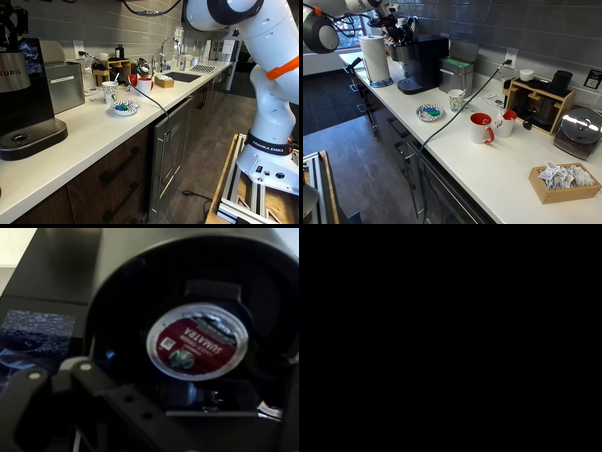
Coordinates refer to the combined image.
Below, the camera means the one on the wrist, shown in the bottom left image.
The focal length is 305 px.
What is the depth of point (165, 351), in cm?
15.6
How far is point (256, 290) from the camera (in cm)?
14.8
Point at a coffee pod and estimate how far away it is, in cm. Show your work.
Location: (197, 342)
Opposite edges: (146, 349), (247, 334)
Span in pixels = √((247 − 146)² + (349 − 334)²) = 102 px
Real span ≈ 5.0 cm
Depth = focal length × real span ÷ span in pixels = 305 × 5.0 ÷ 102 = 15.0 cm
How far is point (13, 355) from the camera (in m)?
0.219
